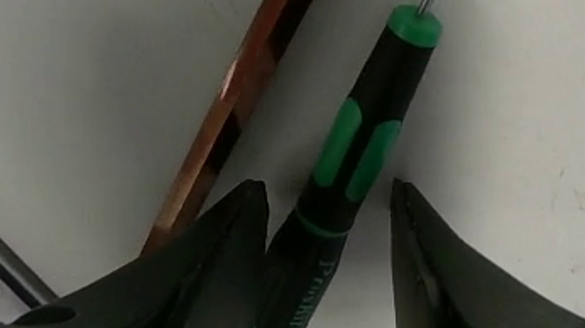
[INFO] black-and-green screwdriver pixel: [352, 124]
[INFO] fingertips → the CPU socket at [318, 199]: not in frame
